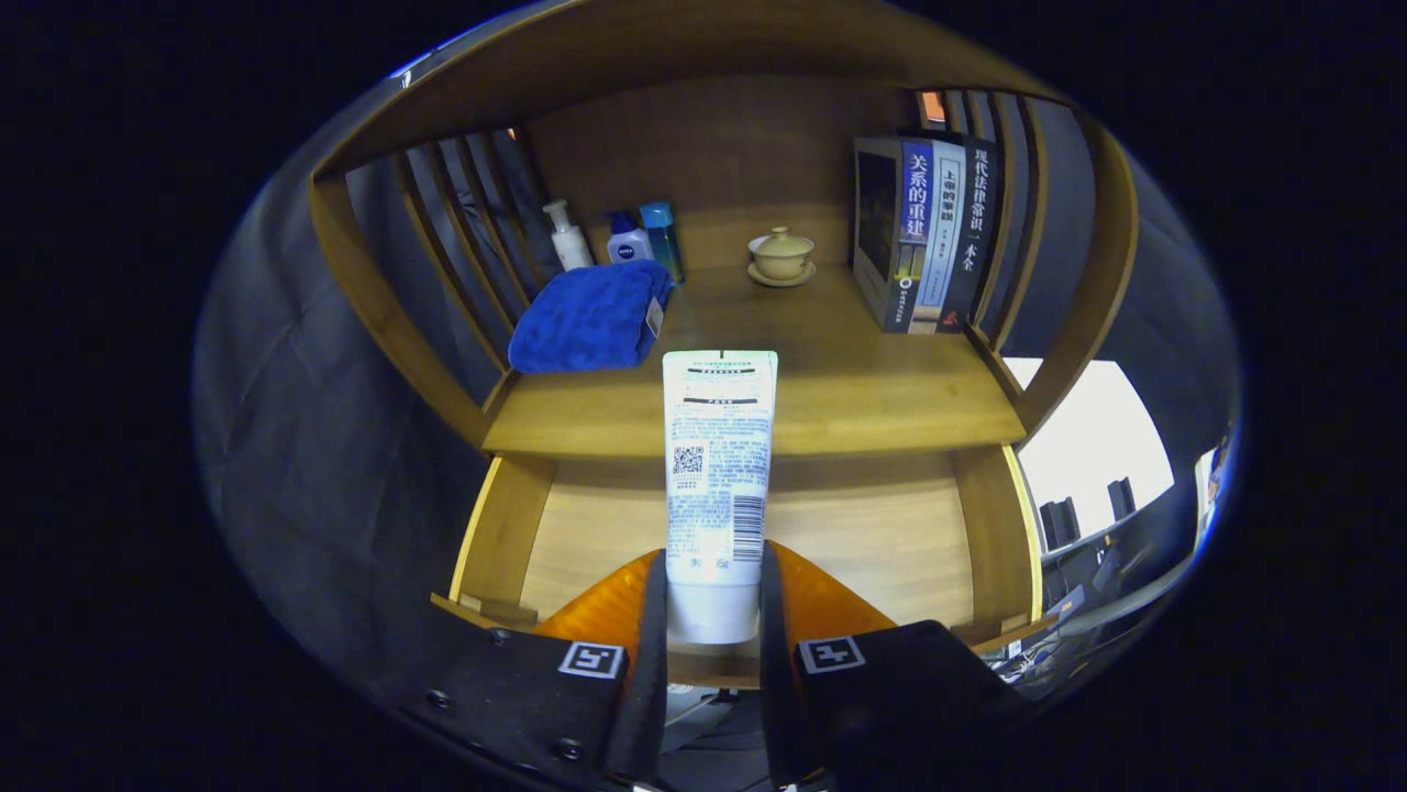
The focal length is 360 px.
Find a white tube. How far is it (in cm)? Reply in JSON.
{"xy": [718, 484], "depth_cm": 11.9}
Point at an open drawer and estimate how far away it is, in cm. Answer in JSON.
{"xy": [881, 528], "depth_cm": 32.4}
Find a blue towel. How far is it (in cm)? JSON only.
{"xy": [589, 319], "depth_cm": 35.4}
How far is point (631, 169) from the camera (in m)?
0.375
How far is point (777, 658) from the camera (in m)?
0.063
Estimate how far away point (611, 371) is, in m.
0.367
